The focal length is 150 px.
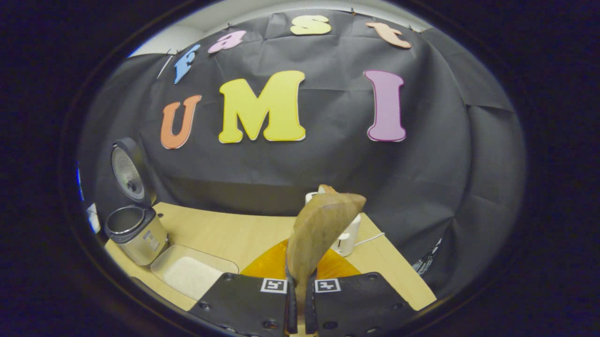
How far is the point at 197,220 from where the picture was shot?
54.5cm

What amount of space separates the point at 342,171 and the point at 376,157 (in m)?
0.140

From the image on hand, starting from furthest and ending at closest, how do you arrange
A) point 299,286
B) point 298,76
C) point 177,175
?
point 177,175, point 298,76, point 299,286

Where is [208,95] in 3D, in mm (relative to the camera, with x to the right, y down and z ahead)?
(-381, -419, 474)

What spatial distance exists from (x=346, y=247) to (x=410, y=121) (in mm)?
532

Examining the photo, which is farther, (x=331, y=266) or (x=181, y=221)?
(x=181, y=221)

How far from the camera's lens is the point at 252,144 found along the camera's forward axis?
533 millimetres

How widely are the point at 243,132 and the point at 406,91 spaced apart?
0.653 metres

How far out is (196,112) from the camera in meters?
0.497

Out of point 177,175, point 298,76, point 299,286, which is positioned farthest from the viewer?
point 177,175

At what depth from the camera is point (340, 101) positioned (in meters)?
0.447

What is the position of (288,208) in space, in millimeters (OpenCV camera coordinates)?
(-37, 114, 604)

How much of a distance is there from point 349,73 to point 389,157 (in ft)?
1.255

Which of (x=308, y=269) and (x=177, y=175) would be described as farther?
(x=177, y=175)

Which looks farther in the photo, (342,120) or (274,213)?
(274,213)

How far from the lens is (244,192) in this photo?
0.593 m

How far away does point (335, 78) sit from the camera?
0.418 meters

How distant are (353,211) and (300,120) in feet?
1.584

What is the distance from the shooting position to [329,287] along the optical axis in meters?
0.064

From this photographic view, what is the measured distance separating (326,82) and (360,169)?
14.92 inches

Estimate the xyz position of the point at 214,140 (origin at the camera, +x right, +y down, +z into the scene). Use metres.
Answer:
(-0.336, -0.192, 0.537)

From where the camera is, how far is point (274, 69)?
1.410ft

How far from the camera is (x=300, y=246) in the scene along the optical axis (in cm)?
7.9
